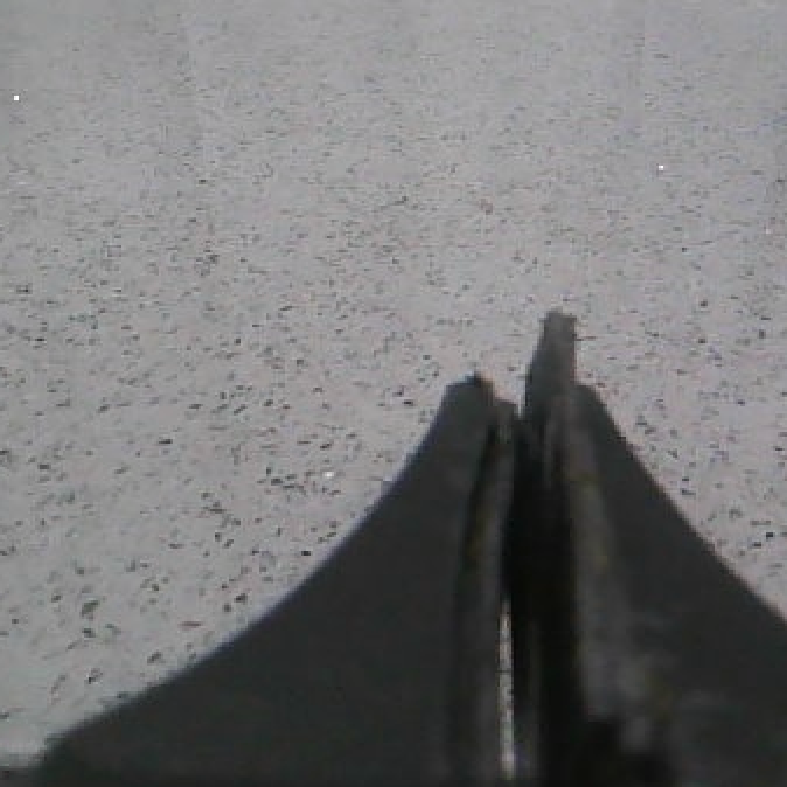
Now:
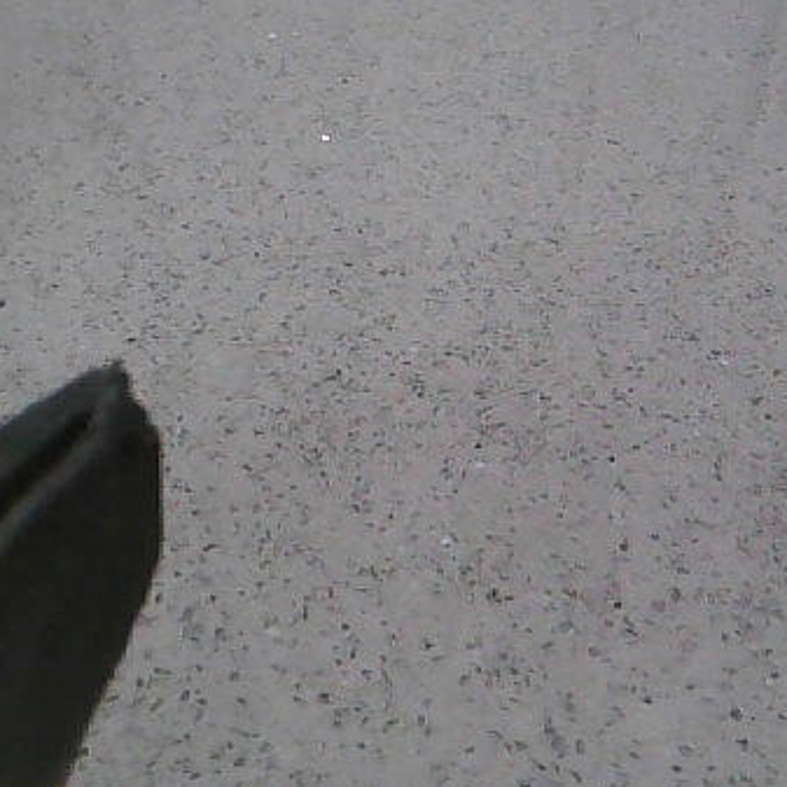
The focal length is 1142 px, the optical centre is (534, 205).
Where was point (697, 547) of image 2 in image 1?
[777, 297]
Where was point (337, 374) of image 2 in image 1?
[403, 194]
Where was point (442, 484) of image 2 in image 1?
[513, 259]
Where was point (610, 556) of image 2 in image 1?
[689, 303]
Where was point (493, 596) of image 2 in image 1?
hidden
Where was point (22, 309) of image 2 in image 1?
[93, 158]
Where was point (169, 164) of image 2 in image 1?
[231, 73]
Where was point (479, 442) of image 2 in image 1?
[548, 234]
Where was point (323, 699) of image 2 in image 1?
[405, 393]
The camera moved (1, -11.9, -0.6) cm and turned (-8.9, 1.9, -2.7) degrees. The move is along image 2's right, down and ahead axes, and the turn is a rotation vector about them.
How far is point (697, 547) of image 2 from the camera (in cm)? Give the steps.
Match in image 1: (777, 297)
Lens distortion: small
Corrected for the turn = (777, 297) rotated by (8.9, -1.9, 2.7) degrees = (737, 130)
Parallax in y = 130 - 547 = -417 px
Pixels from centre = 130 - 205 = -75 px
Depth = (focal length * move down - pixels from centre * move ahead) / parallax = (1142 * (-11.9) - (-75) * (-0.6)) / (-417) = (-13589.8 - 45) / (-417) = -13634.8 / (-417) = 32.7 cm
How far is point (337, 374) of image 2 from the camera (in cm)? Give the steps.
Match in image 1: (403, 194)
Lens distortion: small
Corrected for the turn = (403, 194) rotated by (8.9, -1.9, 2.7) degrees = (367, 7)
Parallax in y = 7 - 374 = -367 px
Pixels from centre = 7 - 205 = -198 px
Depth = (focal length * move down - pixels from centre * move ahead) / parallax = (1142 * (-11.9) - (-198) * (-0.6)) / (-367) = (-13589.8 - 118.8) / (-367) = -13708.6 / (-367) = 37.4 cm
